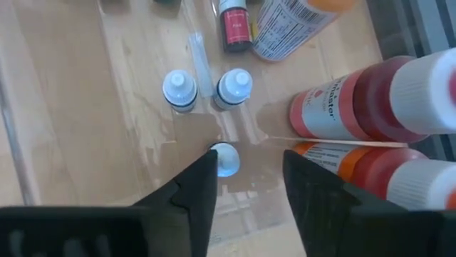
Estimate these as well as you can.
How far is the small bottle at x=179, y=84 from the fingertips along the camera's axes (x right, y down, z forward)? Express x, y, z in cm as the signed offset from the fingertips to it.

-3.4, -4.1, 0.5

